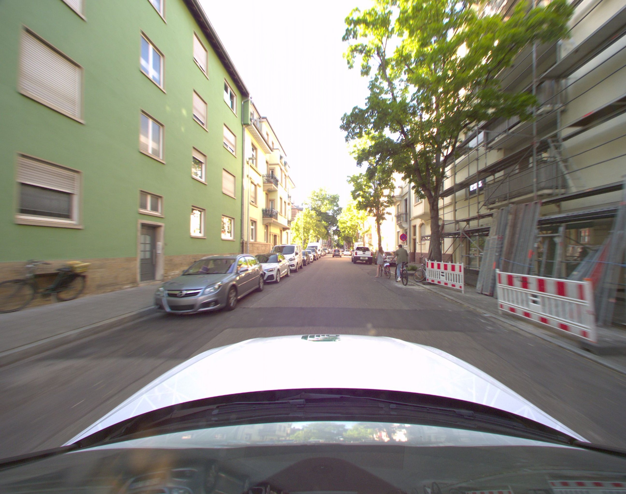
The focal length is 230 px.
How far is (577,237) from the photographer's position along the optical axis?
25.0 feet

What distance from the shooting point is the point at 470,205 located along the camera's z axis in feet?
44.3

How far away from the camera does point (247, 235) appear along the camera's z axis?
750 inches

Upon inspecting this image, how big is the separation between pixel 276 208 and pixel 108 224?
17964mm

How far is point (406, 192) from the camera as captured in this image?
84.8 ft

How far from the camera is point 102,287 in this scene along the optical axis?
23.9 feet

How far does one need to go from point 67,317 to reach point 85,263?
2222 millimetres

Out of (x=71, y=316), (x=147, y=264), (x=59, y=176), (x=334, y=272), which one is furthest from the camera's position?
(x=334, y=272)

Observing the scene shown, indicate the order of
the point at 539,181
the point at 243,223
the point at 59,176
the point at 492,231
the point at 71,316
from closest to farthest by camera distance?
the point at 71,316 → the point at 59,176 → the point at 539,181 → the point at 492,231 → the point at 243,223

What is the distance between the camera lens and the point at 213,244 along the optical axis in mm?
13903

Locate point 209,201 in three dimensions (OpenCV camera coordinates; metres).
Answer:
(-6.19, -2.50, 13.37)

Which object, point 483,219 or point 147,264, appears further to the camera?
point 483,219

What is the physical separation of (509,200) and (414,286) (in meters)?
5.08

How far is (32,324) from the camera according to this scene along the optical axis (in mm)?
4597

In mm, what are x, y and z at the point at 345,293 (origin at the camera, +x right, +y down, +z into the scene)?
(938, 1602, 7887)

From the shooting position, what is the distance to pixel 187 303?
5237 mm

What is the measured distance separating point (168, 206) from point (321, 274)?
8610 mm

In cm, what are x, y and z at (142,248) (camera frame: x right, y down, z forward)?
(-675, 12, 903)

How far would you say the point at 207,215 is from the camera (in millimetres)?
13172

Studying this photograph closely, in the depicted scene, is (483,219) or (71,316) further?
(483,219)

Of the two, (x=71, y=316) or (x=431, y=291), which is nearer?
(x=71, y=316)

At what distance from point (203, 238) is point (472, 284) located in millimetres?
13313

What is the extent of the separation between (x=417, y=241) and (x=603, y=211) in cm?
1729
